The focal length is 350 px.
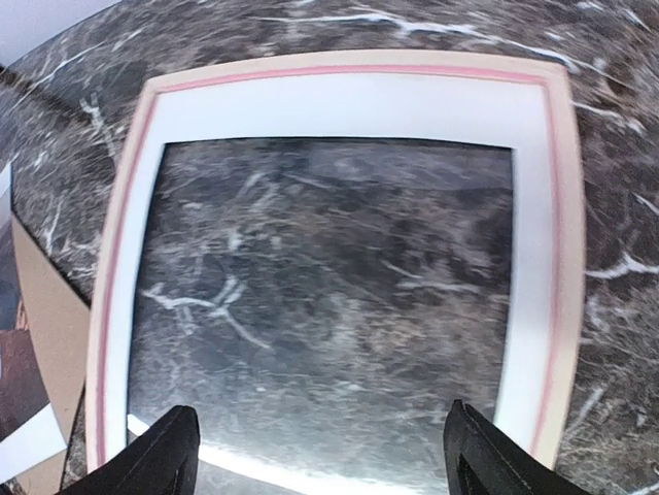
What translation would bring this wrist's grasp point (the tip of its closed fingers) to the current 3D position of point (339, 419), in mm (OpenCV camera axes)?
(11, 51, 103)

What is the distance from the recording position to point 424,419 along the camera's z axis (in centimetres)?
18.3

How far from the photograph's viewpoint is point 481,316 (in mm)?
186

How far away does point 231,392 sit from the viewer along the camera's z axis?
0.217 metres

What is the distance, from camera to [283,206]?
0.229 metres

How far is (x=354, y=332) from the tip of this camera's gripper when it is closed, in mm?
112

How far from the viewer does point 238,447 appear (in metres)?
0.209

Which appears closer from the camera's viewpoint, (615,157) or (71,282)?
(615,157)

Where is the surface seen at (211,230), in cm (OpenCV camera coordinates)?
(-7.7, -1.2, 24.1)

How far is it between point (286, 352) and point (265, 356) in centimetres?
1.5

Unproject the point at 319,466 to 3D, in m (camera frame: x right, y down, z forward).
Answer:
(0.000, 0.137, 0.193)

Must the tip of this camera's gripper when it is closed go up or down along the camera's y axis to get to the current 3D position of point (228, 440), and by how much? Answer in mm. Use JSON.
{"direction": "down", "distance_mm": 80}

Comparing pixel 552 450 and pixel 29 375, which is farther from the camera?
pixel 29 375

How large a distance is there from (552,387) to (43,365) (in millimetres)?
431

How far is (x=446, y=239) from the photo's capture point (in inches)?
7.82

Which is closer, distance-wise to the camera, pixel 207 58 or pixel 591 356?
pixel 591 356

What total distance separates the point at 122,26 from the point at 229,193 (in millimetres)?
317

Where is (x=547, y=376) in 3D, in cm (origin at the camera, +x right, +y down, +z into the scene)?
(13.1, 7.4, 16.6)

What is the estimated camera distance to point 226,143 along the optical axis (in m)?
0.251

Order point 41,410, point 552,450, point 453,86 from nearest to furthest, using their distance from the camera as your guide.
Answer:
point 552,450
point 453,86
point 41,410

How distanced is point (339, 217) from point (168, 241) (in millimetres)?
131

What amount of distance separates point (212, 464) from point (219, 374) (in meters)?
0.070

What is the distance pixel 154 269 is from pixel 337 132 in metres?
0.168

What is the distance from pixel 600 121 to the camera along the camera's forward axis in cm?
18.1

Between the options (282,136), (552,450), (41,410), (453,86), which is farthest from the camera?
(41,410)

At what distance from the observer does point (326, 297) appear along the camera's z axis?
0.212 meters

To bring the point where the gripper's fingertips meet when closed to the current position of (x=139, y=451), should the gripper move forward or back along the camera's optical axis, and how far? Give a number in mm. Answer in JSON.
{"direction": "back", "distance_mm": 28}
